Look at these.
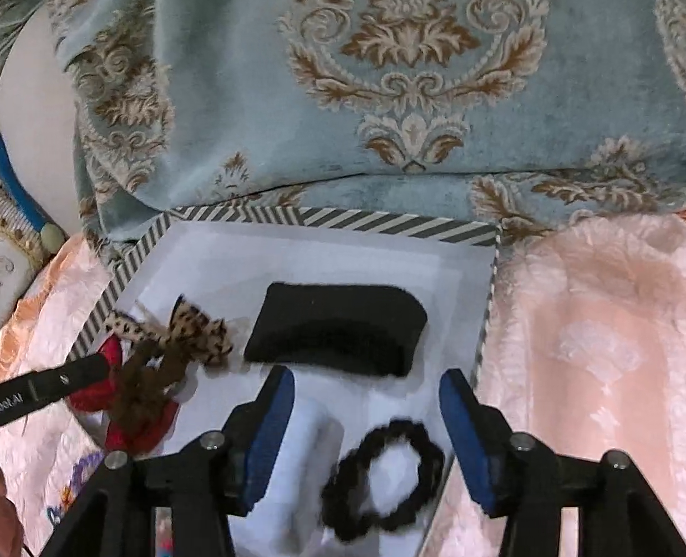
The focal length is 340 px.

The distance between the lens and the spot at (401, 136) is 23.6 centimeters.
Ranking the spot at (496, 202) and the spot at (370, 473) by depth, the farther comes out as the spot at (496, 202).
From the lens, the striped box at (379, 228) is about 23.2 centimeters away.
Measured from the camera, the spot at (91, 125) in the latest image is 27.8 centimeters away.
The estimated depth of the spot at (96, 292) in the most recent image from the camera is 35.6 centimeters.
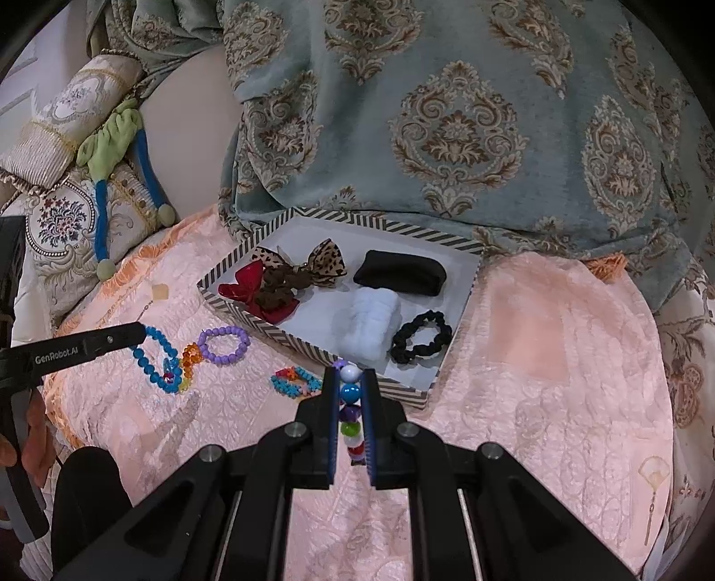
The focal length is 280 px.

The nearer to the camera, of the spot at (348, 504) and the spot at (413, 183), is the spot at (348, 504).
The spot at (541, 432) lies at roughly 17.4 centimeters from the camera.
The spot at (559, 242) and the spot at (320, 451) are 42.2 centimeters apart.
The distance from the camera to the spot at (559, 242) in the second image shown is 30.6 centimeters.
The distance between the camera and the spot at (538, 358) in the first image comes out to 16.8 centimeters.
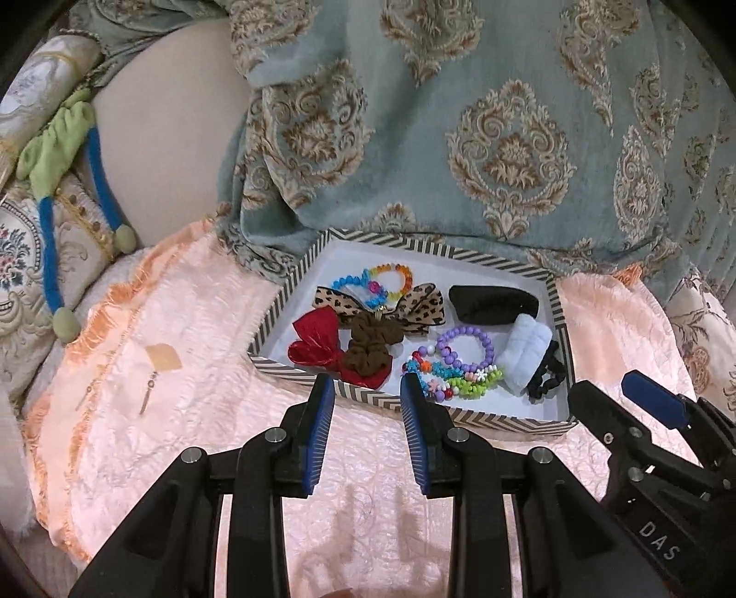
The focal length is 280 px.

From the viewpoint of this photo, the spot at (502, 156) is 33.9 centimeters away.
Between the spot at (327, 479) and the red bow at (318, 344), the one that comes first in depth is the spot at (327, 479).
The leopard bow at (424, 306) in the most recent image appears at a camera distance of 29.5 centimeters.
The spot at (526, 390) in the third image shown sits 25.3 centimeters from the camera.
